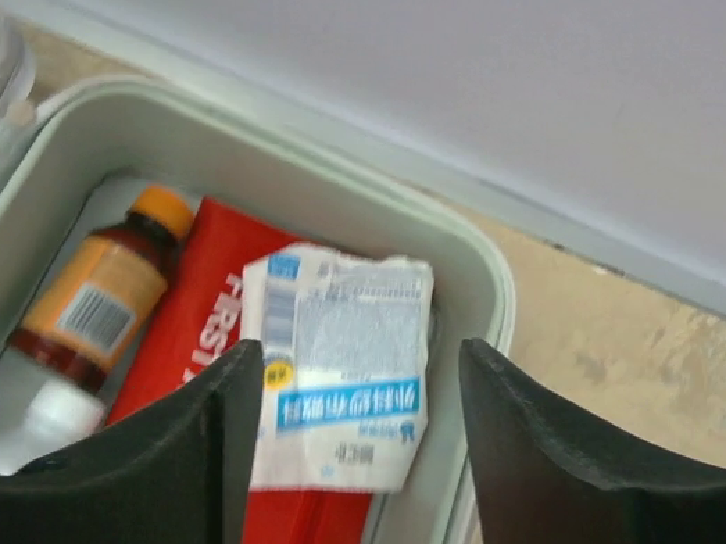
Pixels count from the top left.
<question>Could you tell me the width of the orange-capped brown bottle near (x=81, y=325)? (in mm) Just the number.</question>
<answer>41</answer>
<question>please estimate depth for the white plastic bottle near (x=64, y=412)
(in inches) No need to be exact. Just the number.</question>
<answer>10</answer>
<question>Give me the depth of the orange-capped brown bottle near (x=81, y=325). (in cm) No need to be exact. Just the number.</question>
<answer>26</answer>
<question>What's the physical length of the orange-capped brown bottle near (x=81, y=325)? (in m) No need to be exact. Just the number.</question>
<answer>0.10</answer>
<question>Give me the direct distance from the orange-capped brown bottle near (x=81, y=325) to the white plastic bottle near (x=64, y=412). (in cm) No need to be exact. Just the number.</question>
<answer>4</answer>
